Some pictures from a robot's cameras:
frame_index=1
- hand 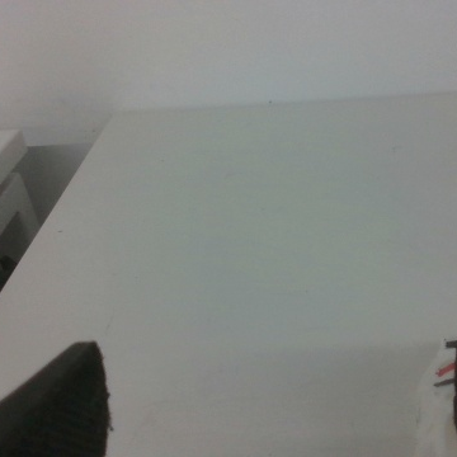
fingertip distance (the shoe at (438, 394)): 18.9 cm
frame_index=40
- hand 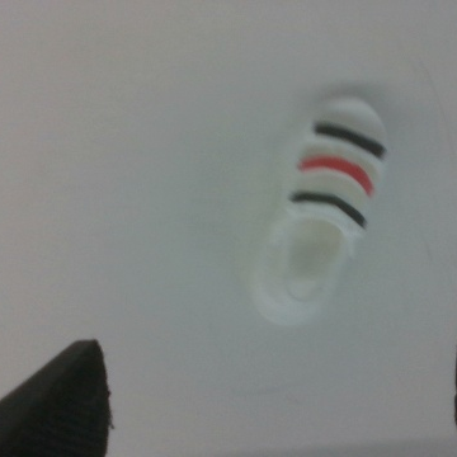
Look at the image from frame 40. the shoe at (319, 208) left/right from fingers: right by 2.4 cm
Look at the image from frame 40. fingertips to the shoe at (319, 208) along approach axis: 18.9 cm
